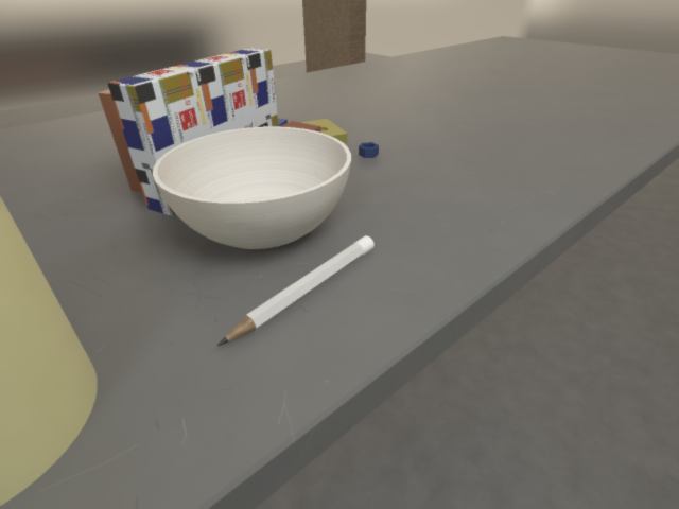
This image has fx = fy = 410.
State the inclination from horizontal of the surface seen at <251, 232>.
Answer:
Approximately 65°.
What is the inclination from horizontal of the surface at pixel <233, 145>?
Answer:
Approximately 77°.
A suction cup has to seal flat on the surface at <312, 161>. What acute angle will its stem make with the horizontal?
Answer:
Approximately 23°.
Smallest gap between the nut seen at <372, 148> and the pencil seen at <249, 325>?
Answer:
Approximately 16.7 cm.
